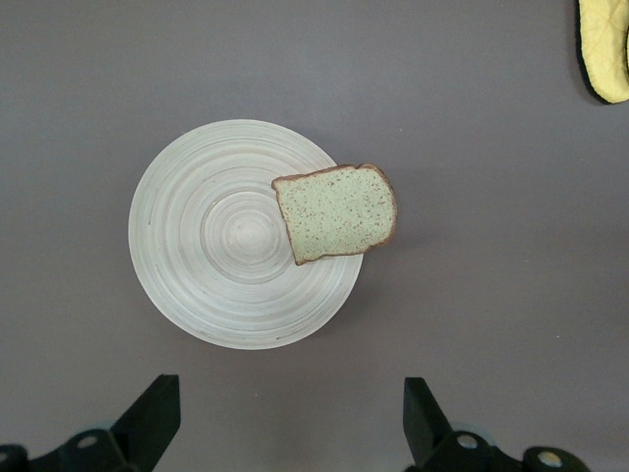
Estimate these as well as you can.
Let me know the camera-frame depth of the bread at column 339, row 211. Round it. 46 centimeters
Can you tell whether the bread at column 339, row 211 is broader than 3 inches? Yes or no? yes
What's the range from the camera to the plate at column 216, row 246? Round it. 52 centimeters
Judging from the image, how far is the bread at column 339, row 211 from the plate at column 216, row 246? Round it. 18 centimeters
